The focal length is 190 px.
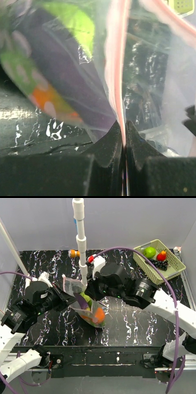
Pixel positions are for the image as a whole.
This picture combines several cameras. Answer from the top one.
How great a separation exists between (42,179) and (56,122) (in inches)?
16.96

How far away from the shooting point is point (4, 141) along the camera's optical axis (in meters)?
0.381

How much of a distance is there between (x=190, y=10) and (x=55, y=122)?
0.638 meters

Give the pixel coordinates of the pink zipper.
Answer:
(118,60)

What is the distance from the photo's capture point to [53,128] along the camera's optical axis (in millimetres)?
447

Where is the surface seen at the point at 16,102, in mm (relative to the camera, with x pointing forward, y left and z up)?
(386, 152, -9)

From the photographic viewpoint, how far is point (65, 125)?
1.543 feet

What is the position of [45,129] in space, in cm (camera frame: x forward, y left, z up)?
(43.6, 11.4, -7.0)

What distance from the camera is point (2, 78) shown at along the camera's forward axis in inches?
14.30

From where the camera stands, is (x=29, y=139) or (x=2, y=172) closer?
(x=2, y=172)

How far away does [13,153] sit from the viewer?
0.400m

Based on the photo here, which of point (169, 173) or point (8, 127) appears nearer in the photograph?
point (169, 173)

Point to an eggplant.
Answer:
[63,78]

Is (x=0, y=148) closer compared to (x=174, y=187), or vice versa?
(x=174, y=187)

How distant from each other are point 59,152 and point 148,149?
41.9 cm

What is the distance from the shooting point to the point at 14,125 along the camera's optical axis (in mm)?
389

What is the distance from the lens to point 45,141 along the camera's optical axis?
44.2 centimetres

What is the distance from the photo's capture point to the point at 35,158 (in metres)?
0.035

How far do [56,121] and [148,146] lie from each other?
1.254 feet
